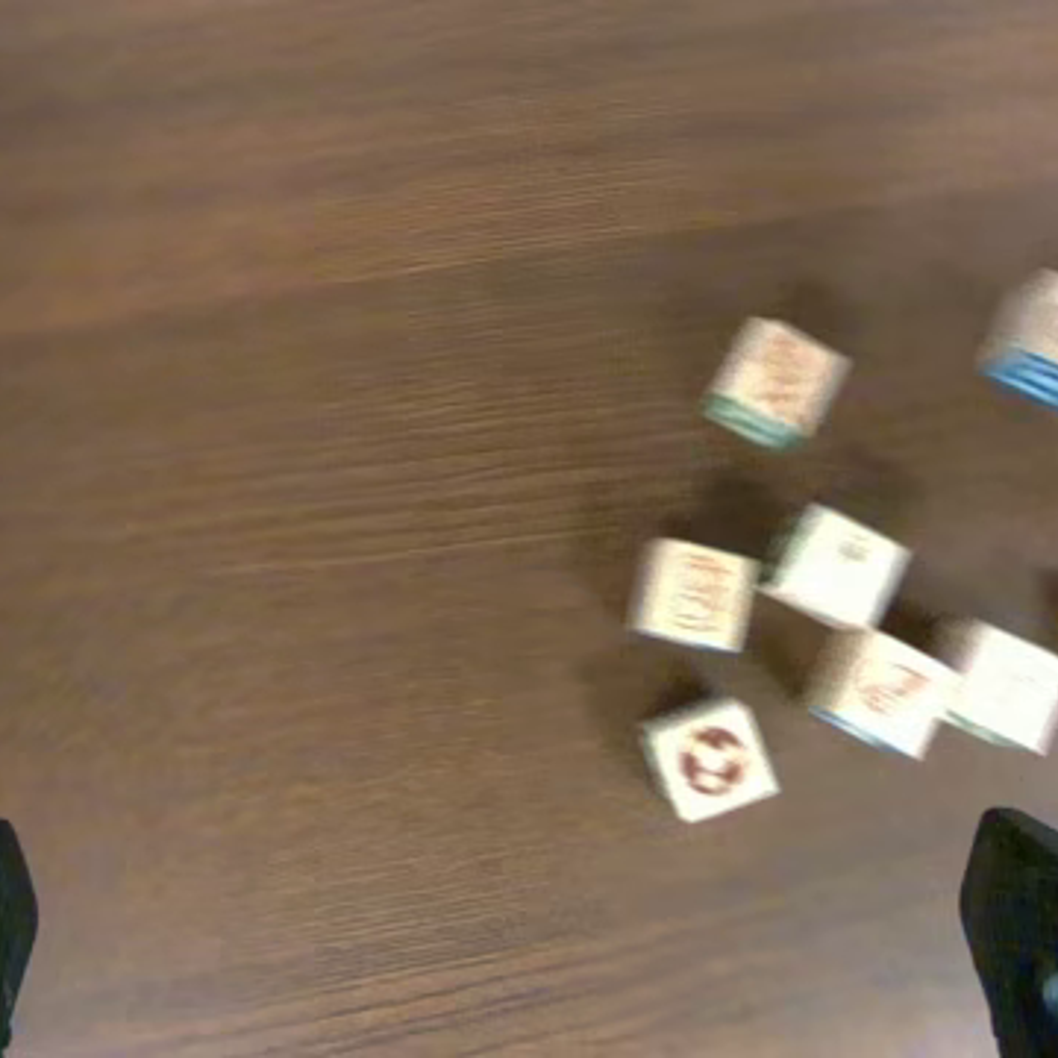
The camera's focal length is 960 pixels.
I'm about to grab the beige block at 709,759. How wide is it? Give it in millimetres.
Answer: 35 millimetres
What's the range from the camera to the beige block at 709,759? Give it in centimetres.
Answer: 29.7 centimetres
